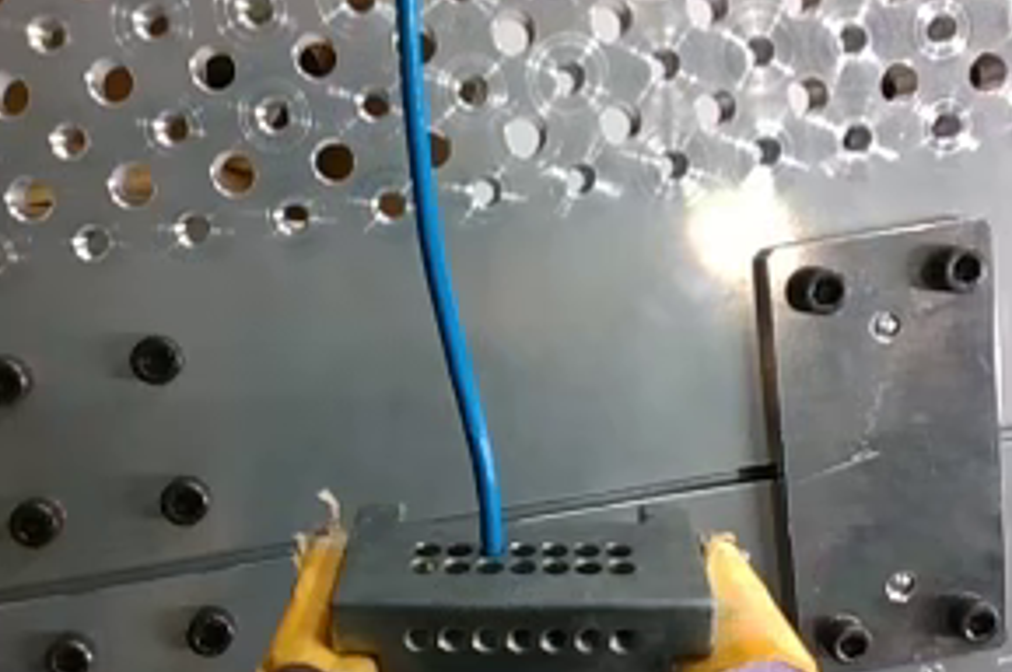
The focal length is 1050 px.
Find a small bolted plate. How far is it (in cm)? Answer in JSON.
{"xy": [884, 418], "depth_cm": 23.5}
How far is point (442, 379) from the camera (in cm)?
22.7
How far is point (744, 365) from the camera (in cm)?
23.4
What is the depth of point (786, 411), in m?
0.233
